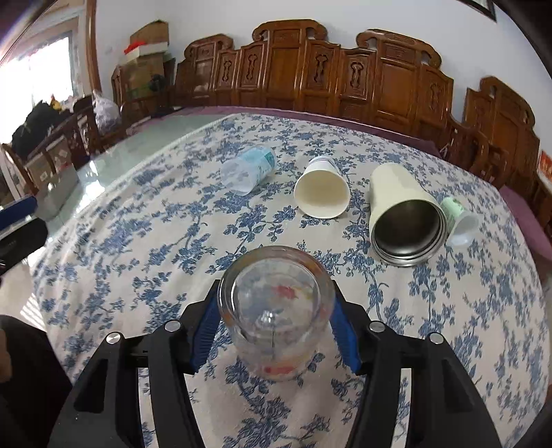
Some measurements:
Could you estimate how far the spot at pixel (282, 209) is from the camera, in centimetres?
29.5
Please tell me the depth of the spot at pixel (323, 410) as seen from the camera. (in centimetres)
12.1
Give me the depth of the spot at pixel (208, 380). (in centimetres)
14.0
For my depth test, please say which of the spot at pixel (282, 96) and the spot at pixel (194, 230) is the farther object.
spot at pixel (282, 96)
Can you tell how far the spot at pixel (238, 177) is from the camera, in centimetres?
30.8
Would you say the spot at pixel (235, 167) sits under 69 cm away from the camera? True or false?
true
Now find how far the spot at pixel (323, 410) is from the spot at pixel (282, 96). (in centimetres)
145.7
